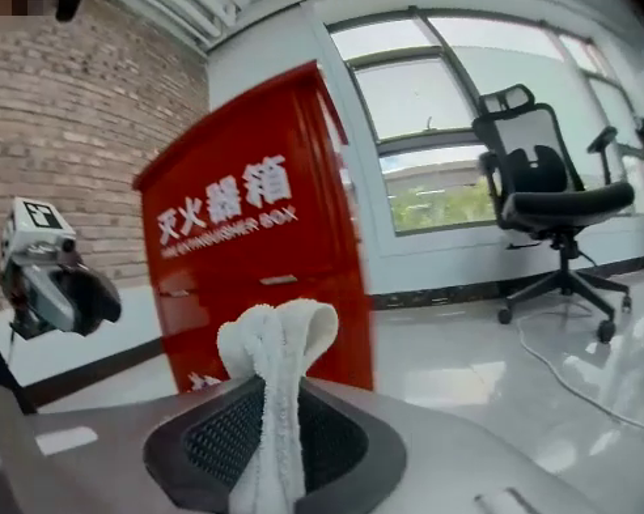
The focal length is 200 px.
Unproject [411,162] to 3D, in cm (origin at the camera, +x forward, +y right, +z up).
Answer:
(137.5, 66.0, 68.3)

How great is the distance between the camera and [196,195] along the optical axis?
0.714 feet

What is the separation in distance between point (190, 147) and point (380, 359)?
2.259 feet

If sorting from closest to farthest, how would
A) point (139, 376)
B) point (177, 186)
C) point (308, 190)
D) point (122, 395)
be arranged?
1. point (308, 190)
2. point (177, 186)
3. point (122, 395)
4. point (139, 376)

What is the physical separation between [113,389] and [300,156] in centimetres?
90.3

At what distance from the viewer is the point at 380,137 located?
1.38 meters

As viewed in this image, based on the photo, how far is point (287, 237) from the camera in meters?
0.19

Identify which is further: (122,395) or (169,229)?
(122,395)

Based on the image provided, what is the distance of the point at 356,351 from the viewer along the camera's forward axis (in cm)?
18.0

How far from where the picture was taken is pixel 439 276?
3.363 feet

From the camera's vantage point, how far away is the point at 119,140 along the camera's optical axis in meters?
0.64

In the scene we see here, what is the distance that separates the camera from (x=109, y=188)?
23.45 inches

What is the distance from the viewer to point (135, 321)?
616 mm

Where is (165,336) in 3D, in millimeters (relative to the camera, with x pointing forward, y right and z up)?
(251, -262, -132)

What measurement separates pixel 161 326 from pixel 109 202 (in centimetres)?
87.5

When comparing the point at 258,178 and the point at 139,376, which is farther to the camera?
the point at 139,376

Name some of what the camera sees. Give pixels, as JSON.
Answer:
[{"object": "black office chair", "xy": [554, 200]}, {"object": "cloth", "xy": [275, 347]}]

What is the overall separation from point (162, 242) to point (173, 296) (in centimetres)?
8.5
